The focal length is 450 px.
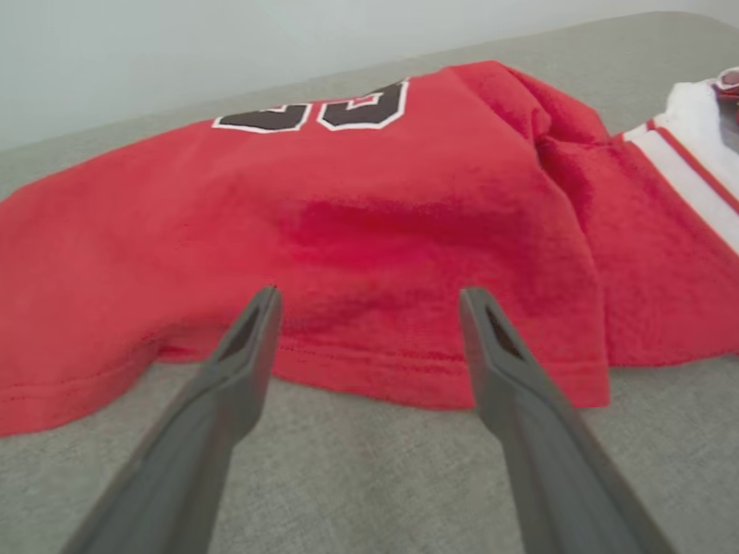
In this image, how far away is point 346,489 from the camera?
5.97 inches

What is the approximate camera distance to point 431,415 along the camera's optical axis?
0.168m

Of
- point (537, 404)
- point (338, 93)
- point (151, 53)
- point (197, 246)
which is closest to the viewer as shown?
point (537, 404)

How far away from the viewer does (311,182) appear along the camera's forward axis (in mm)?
168

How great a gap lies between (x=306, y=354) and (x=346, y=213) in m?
0.054

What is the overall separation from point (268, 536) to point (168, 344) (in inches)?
3.02

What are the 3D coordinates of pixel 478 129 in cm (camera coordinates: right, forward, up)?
(4.4, 17.9, 5.9)

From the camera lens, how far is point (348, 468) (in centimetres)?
15.5

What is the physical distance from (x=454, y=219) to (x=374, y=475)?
0.302 ft

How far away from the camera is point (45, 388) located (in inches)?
6.10

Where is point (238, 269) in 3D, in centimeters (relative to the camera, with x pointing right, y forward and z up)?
(-4.9, 17.0, 0.3)

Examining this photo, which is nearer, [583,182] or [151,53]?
[583,182]

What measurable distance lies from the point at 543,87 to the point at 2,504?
272 mm

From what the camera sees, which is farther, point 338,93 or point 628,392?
point 338,93

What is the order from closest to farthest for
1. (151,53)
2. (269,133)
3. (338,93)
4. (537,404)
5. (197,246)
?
(537,404) → (197,246) → (269,133) → (338,93) → (151,53)

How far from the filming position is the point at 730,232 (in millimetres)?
167

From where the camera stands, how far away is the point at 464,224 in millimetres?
162

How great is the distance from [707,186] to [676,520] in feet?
0.402

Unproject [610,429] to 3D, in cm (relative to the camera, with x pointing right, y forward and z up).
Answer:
(9.0, 17.2, -5.7)

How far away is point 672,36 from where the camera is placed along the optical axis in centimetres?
43.7

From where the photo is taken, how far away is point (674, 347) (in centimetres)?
17.4

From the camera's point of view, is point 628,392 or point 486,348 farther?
point 628,392

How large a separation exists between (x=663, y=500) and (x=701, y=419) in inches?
1.56
